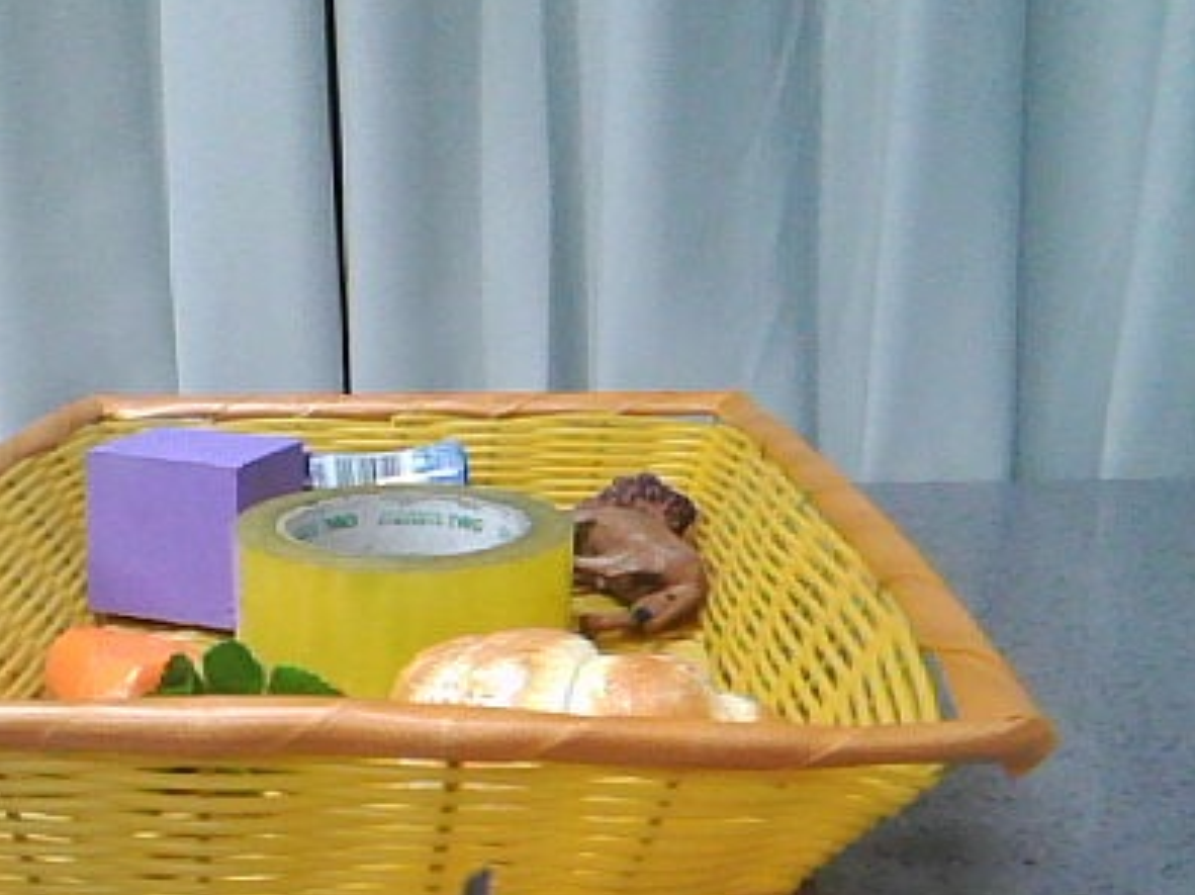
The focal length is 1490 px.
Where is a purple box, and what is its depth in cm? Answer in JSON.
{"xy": [189, 529], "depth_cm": 51.8}
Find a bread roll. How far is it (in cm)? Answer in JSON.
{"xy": [541, 672], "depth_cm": 32.8}
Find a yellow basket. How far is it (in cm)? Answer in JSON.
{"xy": [253, 805], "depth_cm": 27.7}
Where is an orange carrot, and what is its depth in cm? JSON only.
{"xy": [113, 659], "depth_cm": 38.1}
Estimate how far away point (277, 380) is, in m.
0.764
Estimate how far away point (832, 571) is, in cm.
40.5
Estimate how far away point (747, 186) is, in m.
0.725
